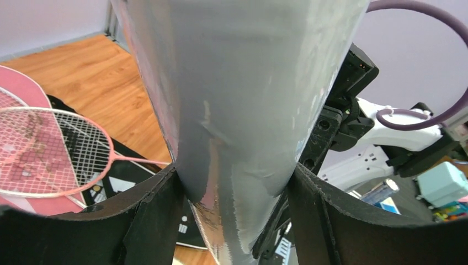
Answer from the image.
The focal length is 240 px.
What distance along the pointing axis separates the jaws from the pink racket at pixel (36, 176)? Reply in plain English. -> Around 4.8 in forward.
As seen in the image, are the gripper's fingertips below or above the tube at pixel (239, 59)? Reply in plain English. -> The gripper's fingertips appear below the tube at pixel (239, 59) in the image.
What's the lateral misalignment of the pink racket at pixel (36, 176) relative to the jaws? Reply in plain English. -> 13.9 in left to line up with the pink racket at pixel (36, 176).
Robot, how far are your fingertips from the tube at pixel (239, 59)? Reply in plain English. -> 4.0 in away.
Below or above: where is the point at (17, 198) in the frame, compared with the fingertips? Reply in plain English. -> In the frame, the point at (17, 198) is below the fingertips.
